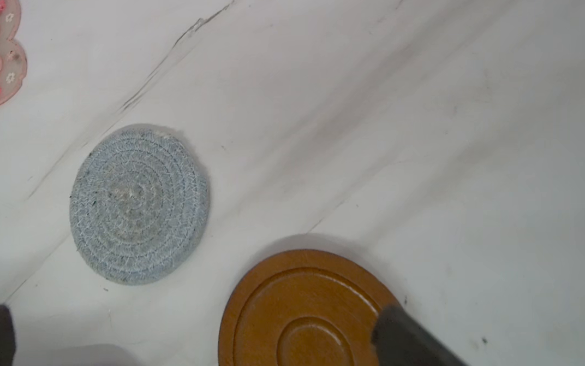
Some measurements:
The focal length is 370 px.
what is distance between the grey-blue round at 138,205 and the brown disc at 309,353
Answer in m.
roughly 0.14 m
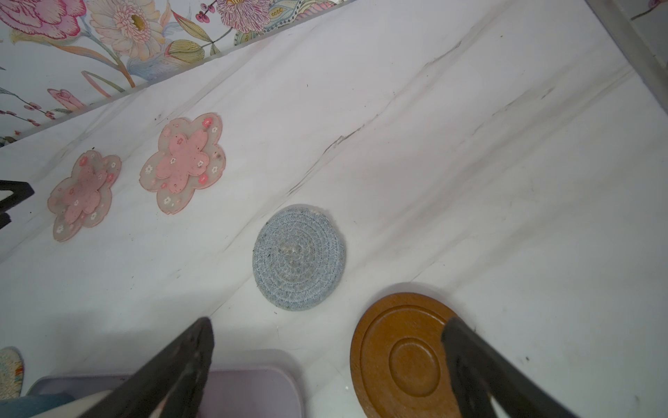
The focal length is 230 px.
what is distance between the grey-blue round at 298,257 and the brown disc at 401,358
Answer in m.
roughly 0.13 m
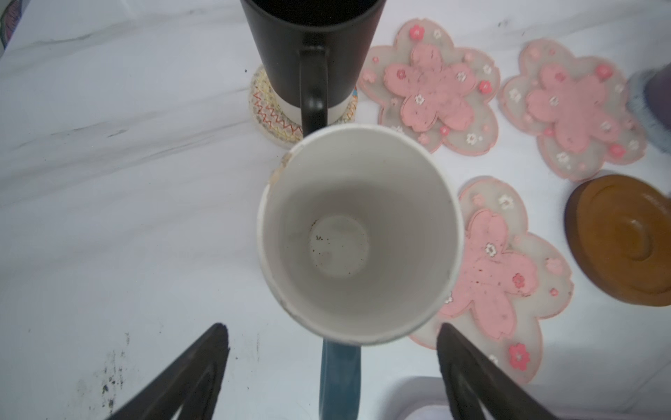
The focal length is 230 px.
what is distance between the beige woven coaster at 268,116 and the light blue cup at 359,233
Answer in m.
roughly 0.13 m
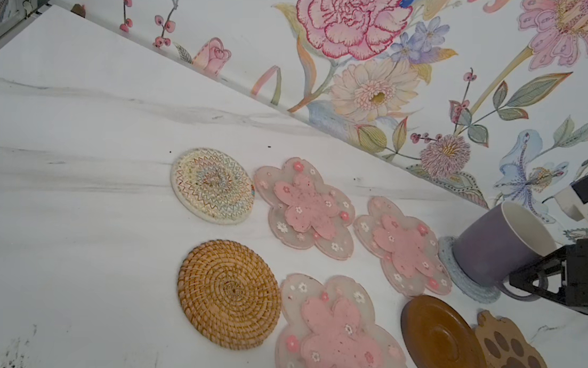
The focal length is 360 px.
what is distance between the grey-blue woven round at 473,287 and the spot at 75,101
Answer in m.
roughly 0.57 m
